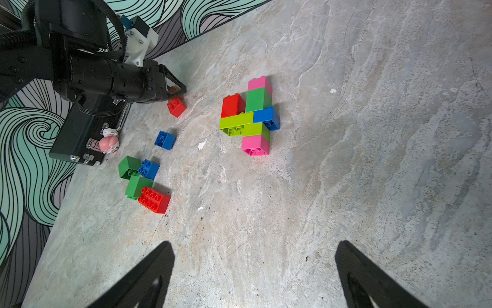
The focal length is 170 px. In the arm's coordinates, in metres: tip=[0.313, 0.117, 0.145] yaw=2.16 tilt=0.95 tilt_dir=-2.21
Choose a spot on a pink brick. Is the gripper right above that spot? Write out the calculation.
Pink brick: pixel (255, 146)
Going straight down, the gripper lands at: (301, 240)
Offset right in the image ≈ -0.048 m
Offset up in the image ≈ 0.116 m
Image right, in the arm's axes = (cos(yaw), sin(yaw)) = (cos(2.16), sin(2.16)) = (-0.556, 0.831)
Image up, in the arm's axes = (-sin(yaw), cos(yaw)) = (-0.831, -0.556)
Move = offset right × image right + offset up × image up = -0.048 × (-0.556, 0.831) + 0.116 × (-0.831, -0.556) = (-0.070, -0.104) m
Goal = tip + move = (0.313, 0.117) + (-0.070, -0.104) = (0.243, 0.013) m
Distance to move = √((-0.070)² + (-0.104)²) = 0.125 m
Lined up (within 0.02 m)? 0.125 ≥ 0.02, so no
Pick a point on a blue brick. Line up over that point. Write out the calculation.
Blue brick: pixel (267, 116)
Going straight down, the gripper lands at: (301, 240)
Offset right in the image ≈ -0.026 m
Offset up in the image ≈ 0.158 m
Image right, in the arm's axes = (cos(yaw), sin(yaw)) = (cos(2.16), sin(2.16)) = (-0.556, 0.831)
Image up, in the arm's axes = (-sin(yaw), cos(yaw)) = (-0.831, -0.556)
Move = offset right × image right + offset up × image up = -0.026 × (-0.556, 0.831) + 0.158 × (-0.831, -0.556) = (-0.117, -0.109) m
Goal = tip + move = (0.313, 0.117) + (-0.117, -0.109) = (0.196, 0.008) m
Distance to move = √((-0.117)² + (-0.109)²) = 0.160 m
Lined up before the move (within 0.02 m)? 0.160 ≥ 0.02, so no
